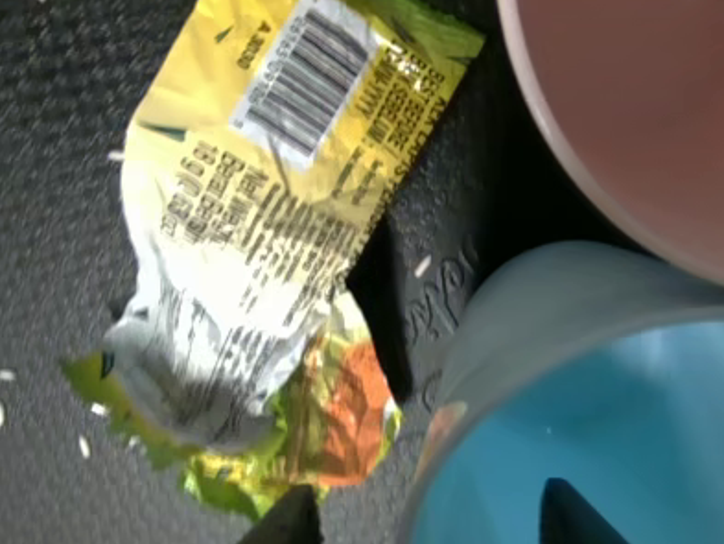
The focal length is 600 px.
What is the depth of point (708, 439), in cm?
13.0
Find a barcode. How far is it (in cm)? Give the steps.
Pixel: (297, 106)
Opposite edges: (275, 140), (342, 25)
Apparent size = sqrt((342 - 275)**2 + (140 - 25)**2) = 133 px
Physical size ~ 2.7 cm
Depth = focal length * physical size / apparent size = 600 * 2.7 / 133 = 12.2 cm
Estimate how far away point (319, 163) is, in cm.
12.1
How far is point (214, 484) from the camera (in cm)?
12.7
